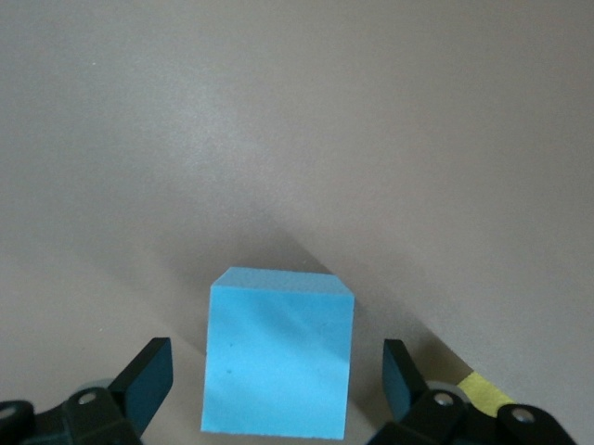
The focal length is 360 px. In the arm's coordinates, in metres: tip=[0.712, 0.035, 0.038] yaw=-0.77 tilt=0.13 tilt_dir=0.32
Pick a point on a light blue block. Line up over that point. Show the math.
Light blue block: at (279, 324)
Going straight down, the gripper lands at: (277, 362)
Gap right in the picture ≈ 0.002 m
Gap up in the picture ≈ 0.020 m
Picture right, in the arm's axes = (cos(yaw), sin(yaw)) = (cos(-0.77), sin(-0.77)) = (0.718, -0.696)
Picture up, in the arm's axes = (-sin(yaw), cos(yaw)) = (0.696, 0.718)
Move = gap right × picture right + gap up × picture up = 0.002 × (0.718, -0.696) + 0.020 × (0.696, 0.718) = (0.015, 0.013) m
New position = tip + move = (0.712, 0.035) + (0.015, 0.013) = (0.727, 0.048) m
Length of the move = √(0.015² + 0.013²) = 0.01985 m
Lined up before the move (within 0.02 m)? 0.01985 < 0.02, so yes
